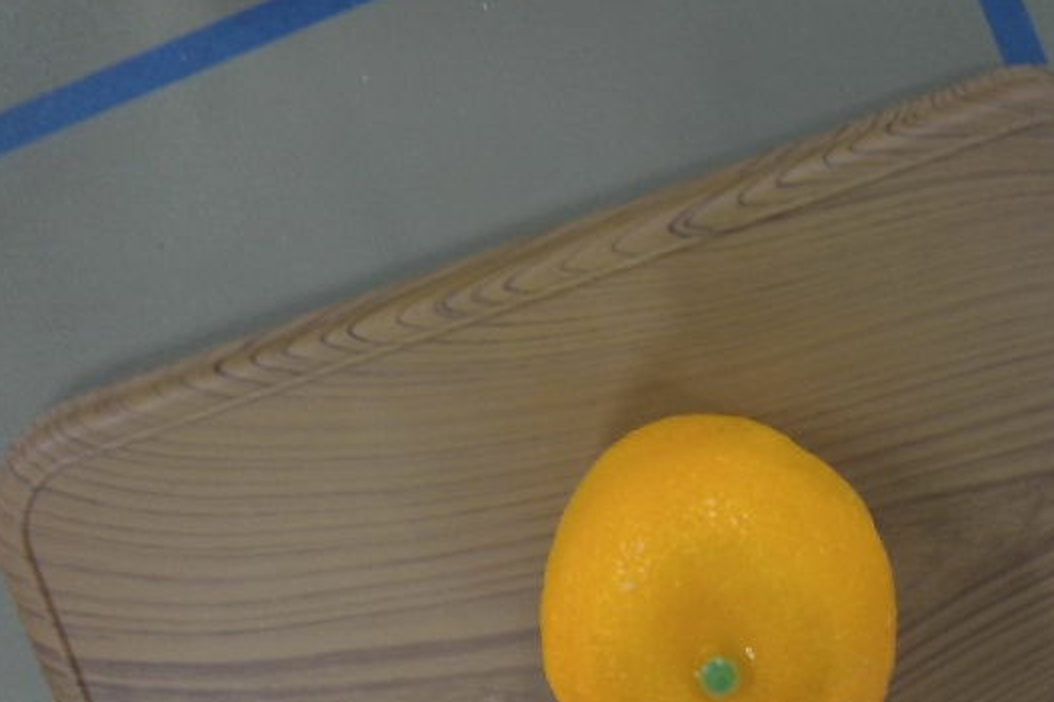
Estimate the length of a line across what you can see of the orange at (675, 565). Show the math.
Real size ≈ 6.7 cm
Edge pixels: (549, 565), (889, 565)
Apparent size = 889 − 549 = 340 px
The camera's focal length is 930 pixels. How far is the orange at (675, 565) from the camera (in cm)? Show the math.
Depth = focal length × real size / apparent size = 930 × 6.7 / 340 = 18.3 cm
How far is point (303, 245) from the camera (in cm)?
23.4
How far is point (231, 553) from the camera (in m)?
0.23
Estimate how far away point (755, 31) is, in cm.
23.1
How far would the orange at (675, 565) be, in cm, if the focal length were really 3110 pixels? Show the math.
Depth = focal length × real size / apparent size = 3110 × 6.7 / 340 = 61.3 cm
